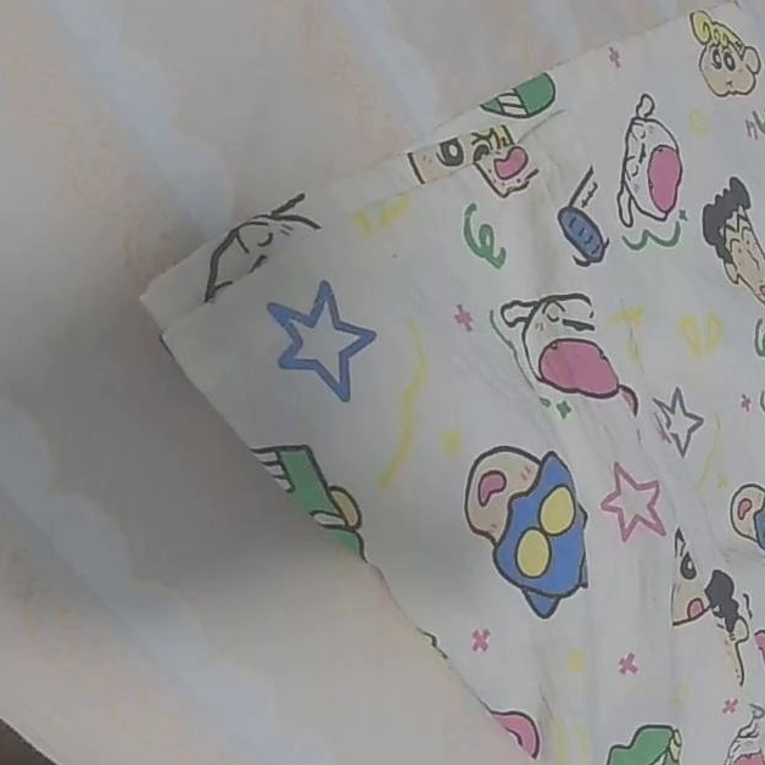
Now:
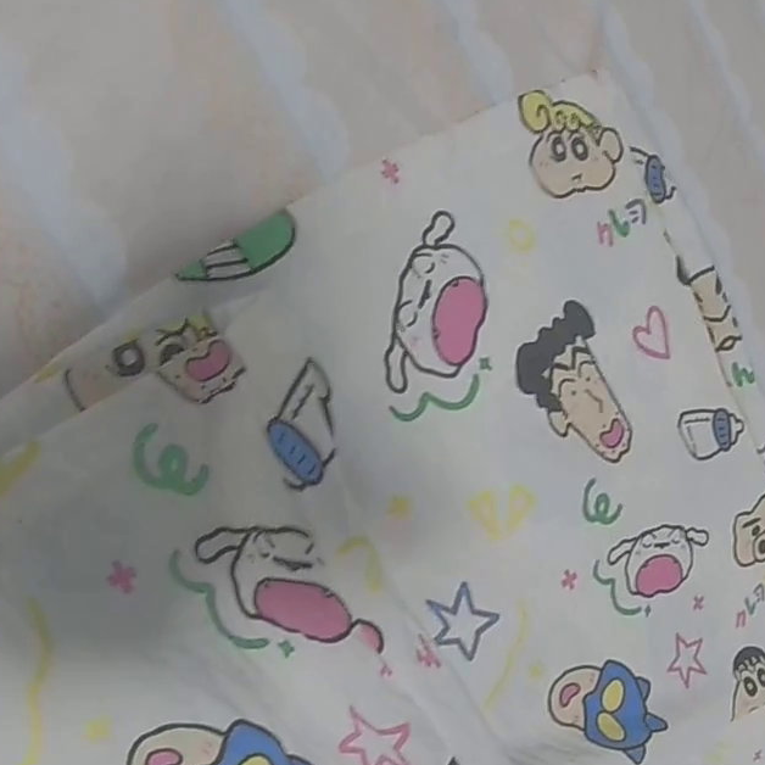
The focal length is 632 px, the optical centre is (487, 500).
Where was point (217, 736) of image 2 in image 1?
[534, 464]
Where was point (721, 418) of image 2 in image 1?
out of view
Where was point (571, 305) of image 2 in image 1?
[734, 180]
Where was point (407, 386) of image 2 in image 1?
[633, 223]
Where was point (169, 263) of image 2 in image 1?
[472, 99]
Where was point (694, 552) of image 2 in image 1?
out of view
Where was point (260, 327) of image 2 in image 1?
[545, 151]
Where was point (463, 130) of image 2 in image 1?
[653, 36]
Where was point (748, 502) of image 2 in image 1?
out of view
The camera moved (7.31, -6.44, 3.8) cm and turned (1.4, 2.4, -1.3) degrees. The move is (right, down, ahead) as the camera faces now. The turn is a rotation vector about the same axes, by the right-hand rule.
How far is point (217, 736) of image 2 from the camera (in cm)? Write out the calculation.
In image 1: (534, 464)
Lens distortion: too large to triangulate
Estimated depth ~ 14.6 cm
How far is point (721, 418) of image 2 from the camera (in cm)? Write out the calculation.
In image 1: out of view, so can't triangulate
Estimated depth ~ 27.9 cm
